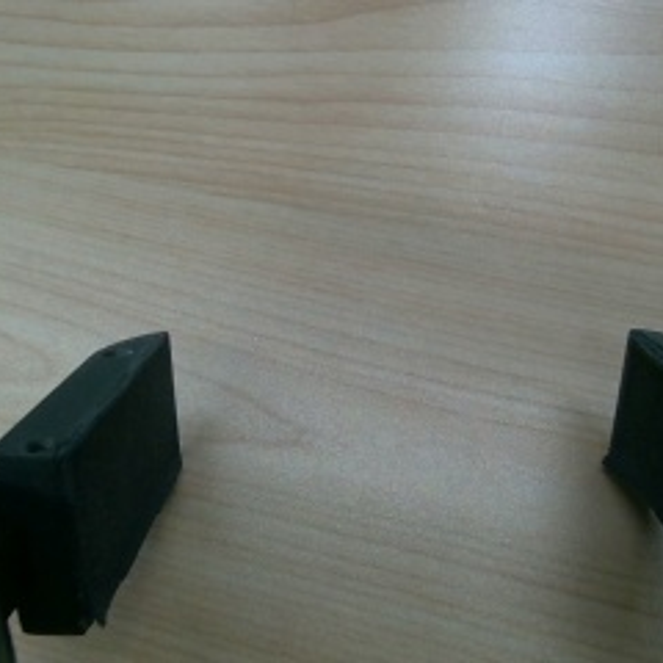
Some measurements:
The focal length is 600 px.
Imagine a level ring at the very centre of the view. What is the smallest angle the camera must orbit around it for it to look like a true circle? 29°
